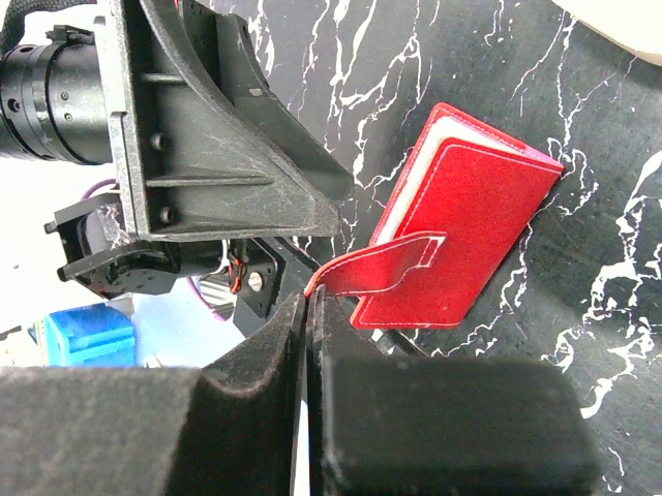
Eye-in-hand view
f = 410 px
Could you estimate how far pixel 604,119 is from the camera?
Roughly 18cm from the viewpoint.

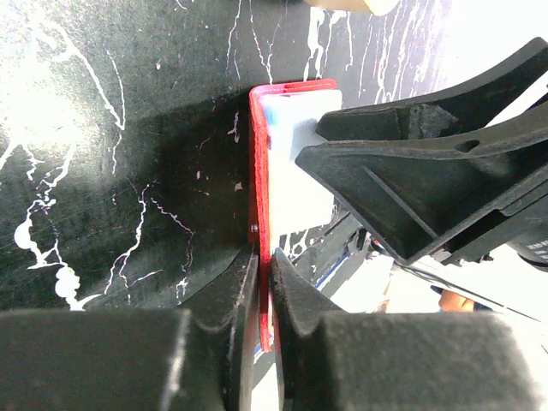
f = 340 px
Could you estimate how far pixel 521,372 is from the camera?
Roughly 3cm from the viewpoint.

